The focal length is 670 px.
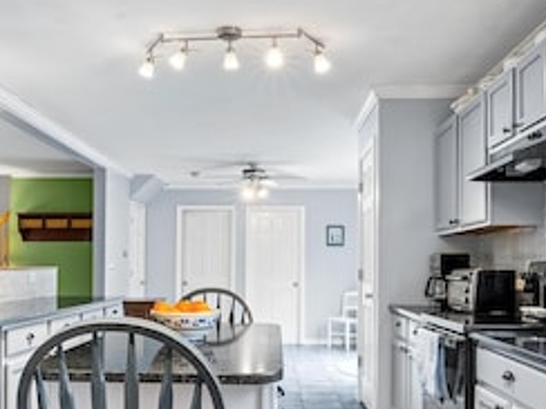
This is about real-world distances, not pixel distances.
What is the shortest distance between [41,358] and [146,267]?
8402 millimetres

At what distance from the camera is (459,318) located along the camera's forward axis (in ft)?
10.7

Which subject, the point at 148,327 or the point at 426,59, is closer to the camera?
the point at 148,327

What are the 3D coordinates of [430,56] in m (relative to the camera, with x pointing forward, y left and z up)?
(4.01, -0.91, 0.83)

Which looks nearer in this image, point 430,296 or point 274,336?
point 274,336

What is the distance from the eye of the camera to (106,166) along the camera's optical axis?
24.1 feet

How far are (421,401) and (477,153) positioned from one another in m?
1.39

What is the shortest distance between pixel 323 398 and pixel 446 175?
2.19m

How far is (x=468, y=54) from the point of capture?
398 cm

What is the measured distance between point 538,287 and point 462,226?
26.6 inches

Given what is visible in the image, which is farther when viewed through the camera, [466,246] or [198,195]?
[198,195]

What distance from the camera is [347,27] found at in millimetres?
3504

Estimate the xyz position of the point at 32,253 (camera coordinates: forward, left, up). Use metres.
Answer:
(8.29, 3.02, -0.64)

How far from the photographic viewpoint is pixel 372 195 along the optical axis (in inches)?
193

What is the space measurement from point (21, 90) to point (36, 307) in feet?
4.86

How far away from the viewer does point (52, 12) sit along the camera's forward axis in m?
3.25

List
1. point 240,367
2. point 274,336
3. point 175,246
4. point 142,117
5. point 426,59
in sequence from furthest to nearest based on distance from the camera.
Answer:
point 175,246 > point 142,117 > point 426,59 > point 274,336 > point 240,367

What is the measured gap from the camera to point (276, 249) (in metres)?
9.64

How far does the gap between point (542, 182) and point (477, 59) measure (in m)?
0.85

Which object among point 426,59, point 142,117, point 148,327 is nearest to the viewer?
point 148,327

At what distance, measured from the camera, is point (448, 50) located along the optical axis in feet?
12.8

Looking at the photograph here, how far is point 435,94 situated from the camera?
15.2 feet

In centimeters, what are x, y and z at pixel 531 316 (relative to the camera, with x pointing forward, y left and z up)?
(324, -125, -55)
